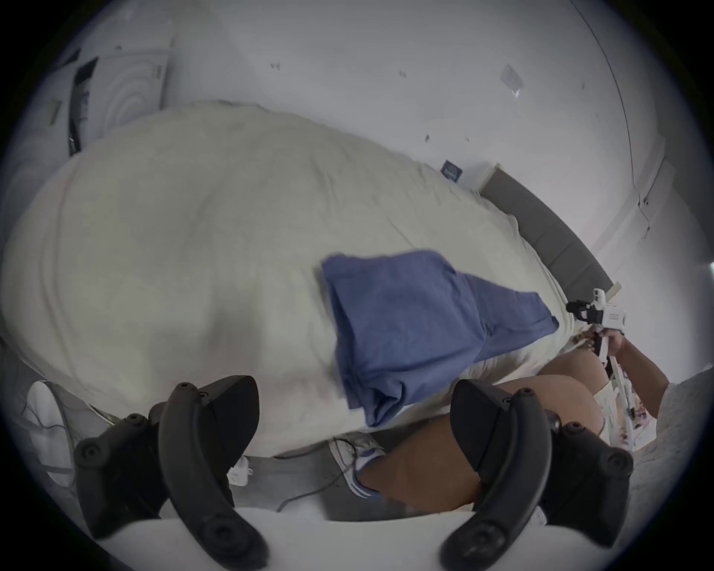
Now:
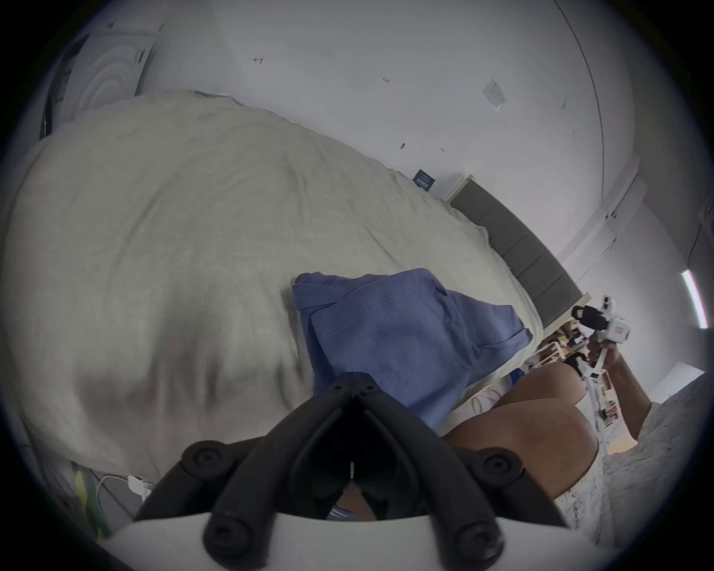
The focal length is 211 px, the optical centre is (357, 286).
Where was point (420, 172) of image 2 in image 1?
[446, 163]
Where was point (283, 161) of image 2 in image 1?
[311, 162]
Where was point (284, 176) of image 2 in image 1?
[312, 177]
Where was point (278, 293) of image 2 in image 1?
[310, 272]
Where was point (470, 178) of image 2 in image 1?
[497, 167]
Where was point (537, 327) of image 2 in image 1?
[568, 318]
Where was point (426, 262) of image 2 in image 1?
[445, 249]
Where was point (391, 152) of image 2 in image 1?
[416, 145]
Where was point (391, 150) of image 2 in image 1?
[416, 143]
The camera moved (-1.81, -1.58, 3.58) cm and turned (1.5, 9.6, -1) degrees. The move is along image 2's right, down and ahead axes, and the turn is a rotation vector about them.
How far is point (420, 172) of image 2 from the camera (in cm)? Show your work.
Match in image 1: (446, 163)
Lens distortion: too large to triangulate
Estimated depth ≈ 129.4 cm
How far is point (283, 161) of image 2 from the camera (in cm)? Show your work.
Match in image 1: (311, 162)
Lens distortion: too large to triangulate
Estimated depth ≈ 34.5 cm
